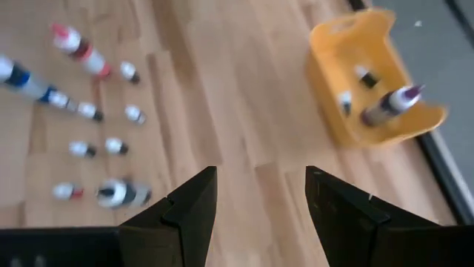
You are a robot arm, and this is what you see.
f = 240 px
To put the bottle at column 398, row 100 at the image centre by turning the camera, should the camera turn left or right?
right
To bring the bottle at column 398, row 100 into the middle of the view after focusing on the white cap at column 7, row 64, should I tell the operator to pan right or left?
right
Which direction in the picture, left or right, would the white cap at column 7, row 64 travel if it were pushed directly toward the gripper?
right
